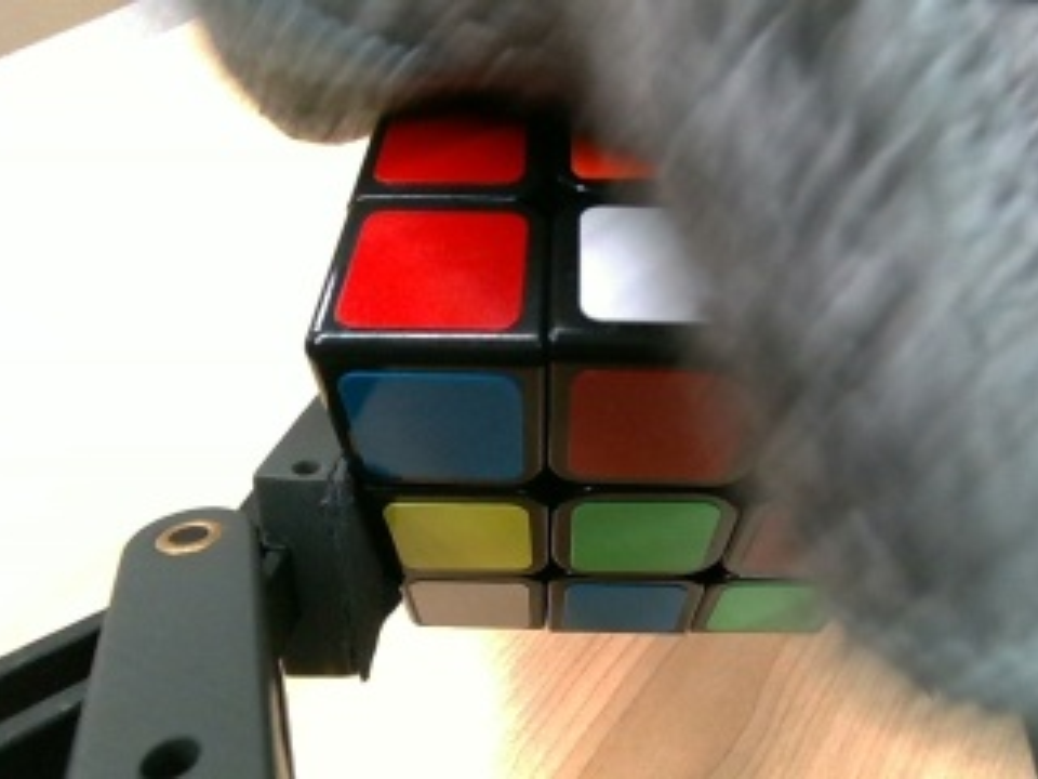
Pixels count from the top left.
the multicoloured plastic puzzle cube located at (x=546, y=439) length: 83 mm
depth of the multicoloured plastic puzzle cube located at (x=546, y=439): 80 mm
